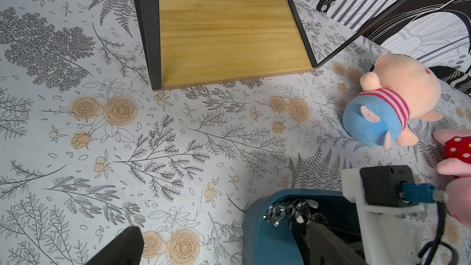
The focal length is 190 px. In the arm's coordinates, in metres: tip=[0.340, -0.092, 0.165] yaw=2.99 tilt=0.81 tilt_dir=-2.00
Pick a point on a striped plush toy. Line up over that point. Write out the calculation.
Striped plush toy: at (399, 95)
Going straight down, the gripper lands at: (187, 206)
Offset right in the image ≈ 0.328 m
Offset up in the image ≈ 0.154 m
Image right, in the arm's axes = (cos(yaw), sin(yaw)) = (cos(2.99), sin(2.99)) = (-0.989, 0.151)
Image up, in the arm's axes = (-sin(yaw), cos(yaw)) = (-0.151, -0.989)
Move = offset right × image right + offset up × image up = 0.328 × (-0.989, 0.151) + 0.154 × (-0.151, -0.989) = (-0.348, -0.103) m
Goal = tip + move = (0.340, -0.092) + (-0.348, -0.103) = (-0.008, -0.195) m
Length of the move = √((-0.348)² + (-0.103)²) = 0.363 m
Lined up to begin with (within 0.02 m)? 0.363 ≥ 0.02, so no
